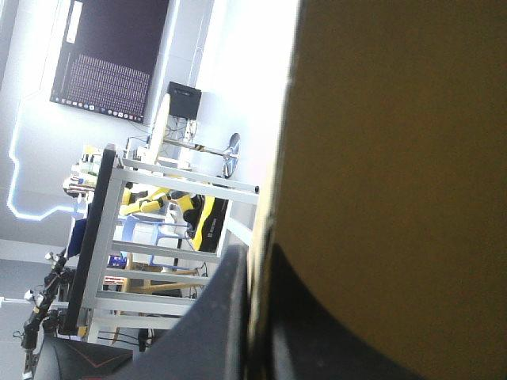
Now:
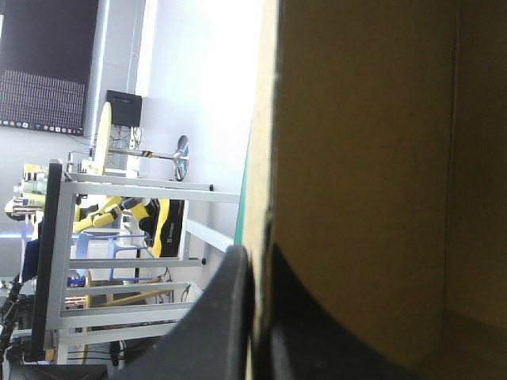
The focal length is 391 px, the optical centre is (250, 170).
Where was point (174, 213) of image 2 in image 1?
[218, 209]
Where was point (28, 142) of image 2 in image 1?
[92, 124]
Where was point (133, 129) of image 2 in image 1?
[189, 121]
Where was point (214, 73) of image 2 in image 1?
[273, 74]
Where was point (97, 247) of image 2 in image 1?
[143, 231]
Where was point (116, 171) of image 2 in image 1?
[169, 160]
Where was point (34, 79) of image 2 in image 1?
[104, 65]
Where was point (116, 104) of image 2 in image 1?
[176, 96]
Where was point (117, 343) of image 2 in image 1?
[146, 330]
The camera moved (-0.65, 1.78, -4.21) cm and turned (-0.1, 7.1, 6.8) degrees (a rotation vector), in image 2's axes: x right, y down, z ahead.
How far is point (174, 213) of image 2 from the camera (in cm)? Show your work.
Same point in image 1: (218, 209)
Lens distortion: small
With the camera's turn undone = (218, 209) rotated by (0.1, -7.1, -6.8) degrees = (174, 215)
Disparity in y = 215 - 213 = 2 px, too small to triangulate
Estimated depth ~ 357.1 cm
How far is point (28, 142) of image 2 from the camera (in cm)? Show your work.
Same point in image 1: (92, 124)
Lens distortion: small
With the camera's turn undone = (92, 124) rotated by (0.1, -7.1, -6.8) degrees = (28, 144)
Disparity in y = 144 - 142 = 2 px, too small to triangulate
Estimated depth ~ 617.5 cm
